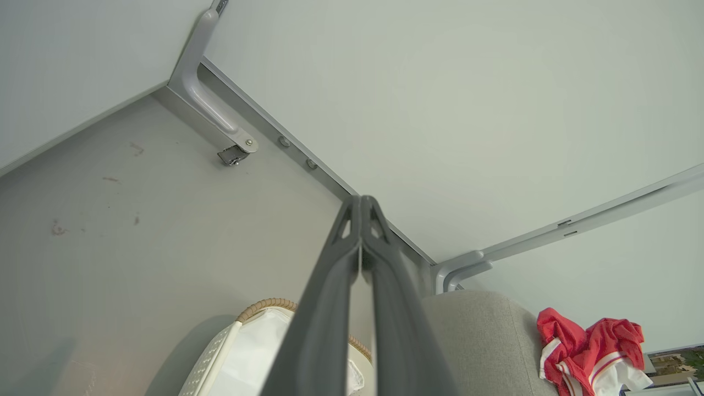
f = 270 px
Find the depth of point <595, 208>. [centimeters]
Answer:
It's about 69.2 centimeters away.
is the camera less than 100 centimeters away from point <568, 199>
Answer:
yes
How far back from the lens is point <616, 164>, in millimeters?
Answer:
I'd say 600 millimeters.
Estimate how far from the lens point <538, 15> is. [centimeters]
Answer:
Maybe 45.0 centimeters.
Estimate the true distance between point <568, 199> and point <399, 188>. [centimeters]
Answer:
Somewhere around 44.3 centimeters.
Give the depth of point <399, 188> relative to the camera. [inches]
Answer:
29.8 inches, roughly.
